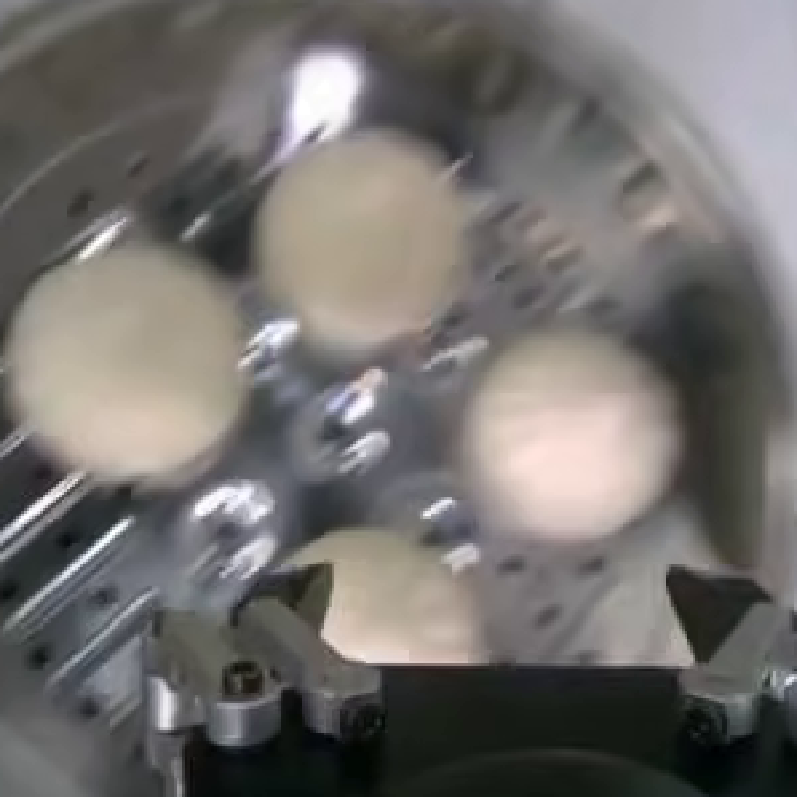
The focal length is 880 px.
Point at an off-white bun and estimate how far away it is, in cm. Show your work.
Location: (127, 386)
Edge pixels: (125, 247), (125, 480)
Span in pixels = 480 - 247 = 233 px
True span ≈ 7.7 cm
Distance = focal length × true span / span in pixels = 880 × 7.7 / 233 = 29.1 cm
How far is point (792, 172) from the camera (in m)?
0.568
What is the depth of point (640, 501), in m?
0.307
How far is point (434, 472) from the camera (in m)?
0.319
